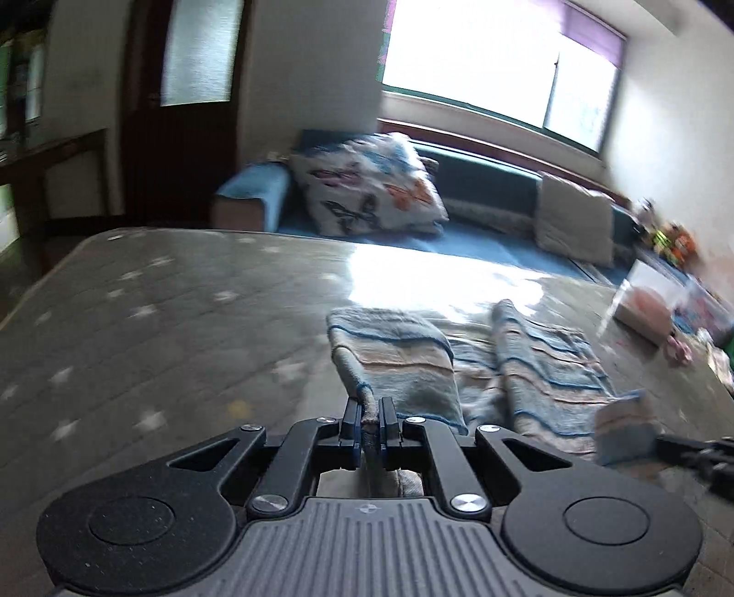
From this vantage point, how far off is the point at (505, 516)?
I'd estimate 0.05 metres.
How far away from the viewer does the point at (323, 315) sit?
About 0.39 metres from the camera.
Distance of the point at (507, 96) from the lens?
I'd estimate 2.14 metres.
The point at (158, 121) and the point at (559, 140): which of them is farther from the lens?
The point at (559, 140) is further.
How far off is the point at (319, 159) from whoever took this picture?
About 1.43 metres.
